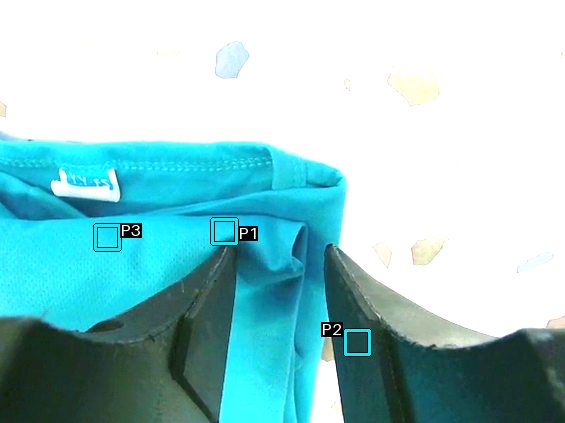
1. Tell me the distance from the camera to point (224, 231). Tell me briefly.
Looks like 14.7cm.
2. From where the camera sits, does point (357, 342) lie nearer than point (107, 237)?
Yes.
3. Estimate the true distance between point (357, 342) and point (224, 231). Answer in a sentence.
It's about 7.6cm.
